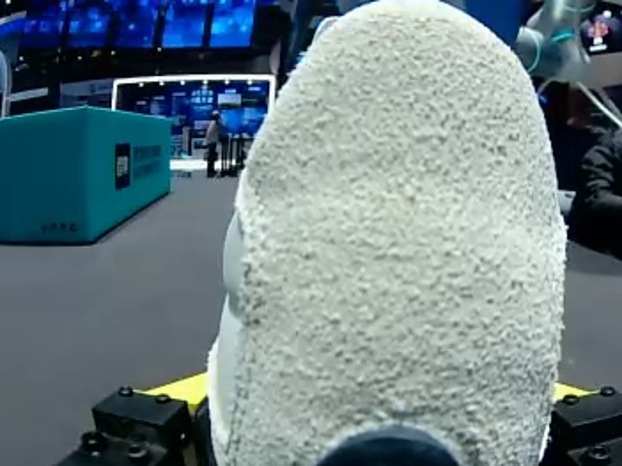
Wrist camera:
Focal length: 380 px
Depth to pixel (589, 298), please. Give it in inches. ~9.5 in.
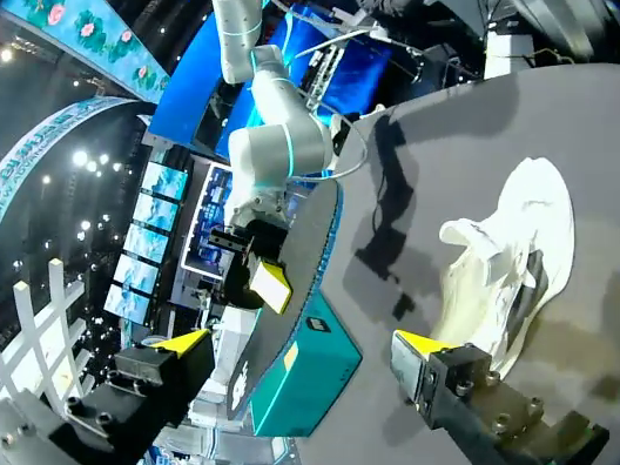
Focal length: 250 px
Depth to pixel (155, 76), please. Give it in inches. ~145.0 in.
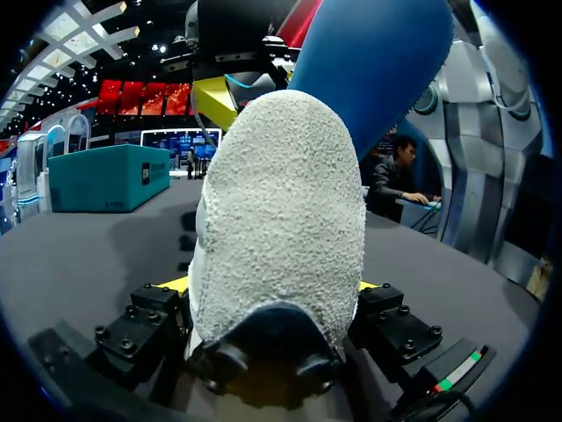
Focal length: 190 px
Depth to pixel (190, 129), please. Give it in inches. ~186.8 in.
